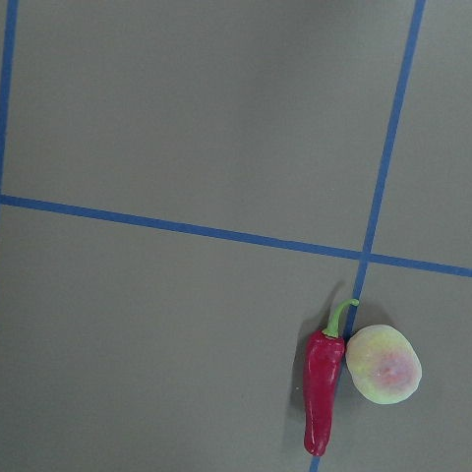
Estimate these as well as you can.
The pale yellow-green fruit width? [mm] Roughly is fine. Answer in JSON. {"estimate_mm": 69}
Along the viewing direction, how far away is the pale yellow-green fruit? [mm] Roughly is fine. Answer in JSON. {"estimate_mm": 467}
